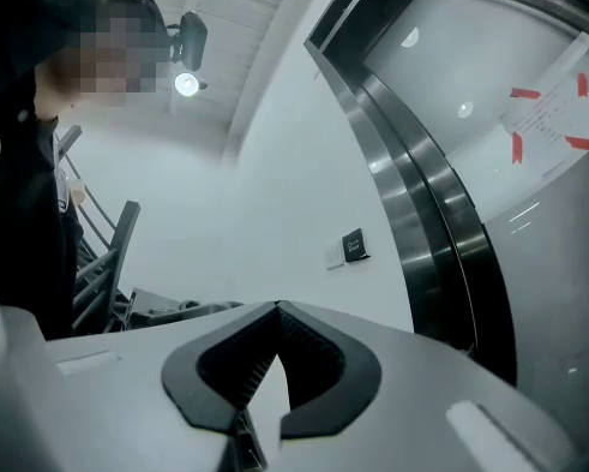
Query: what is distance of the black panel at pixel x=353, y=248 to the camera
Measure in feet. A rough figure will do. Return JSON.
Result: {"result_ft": 2}
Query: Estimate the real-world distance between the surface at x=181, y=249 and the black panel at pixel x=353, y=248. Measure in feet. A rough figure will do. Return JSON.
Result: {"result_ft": 12}
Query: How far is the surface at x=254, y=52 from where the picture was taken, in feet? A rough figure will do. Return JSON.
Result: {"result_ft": 10}
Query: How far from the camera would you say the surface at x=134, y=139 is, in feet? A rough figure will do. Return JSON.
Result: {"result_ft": 11}
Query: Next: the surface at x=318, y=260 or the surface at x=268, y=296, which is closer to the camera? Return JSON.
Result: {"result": "surface at x=318, y=260"}
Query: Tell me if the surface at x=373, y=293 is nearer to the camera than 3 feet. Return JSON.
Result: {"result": true}
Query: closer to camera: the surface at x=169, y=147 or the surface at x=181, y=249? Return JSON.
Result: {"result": "surface at x=181, y=249"}
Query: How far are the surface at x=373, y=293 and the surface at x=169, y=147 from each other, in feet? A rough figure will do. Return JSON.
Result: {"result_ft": 18}
